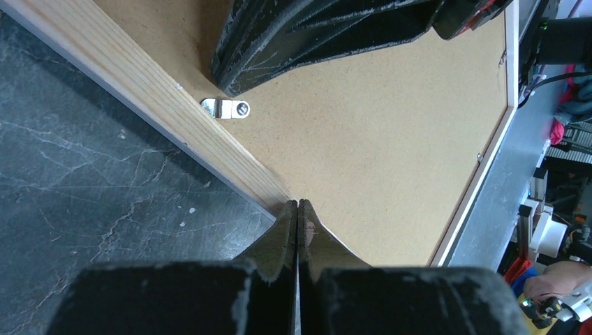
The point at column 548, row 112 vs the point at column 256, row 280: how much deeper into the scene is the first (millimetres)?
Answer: 675
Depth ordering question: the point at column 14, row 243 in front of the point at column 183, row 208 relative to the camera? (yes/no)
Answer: yes
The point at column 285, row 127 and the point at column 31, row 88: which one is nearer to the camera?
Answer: point at column 31, row 88
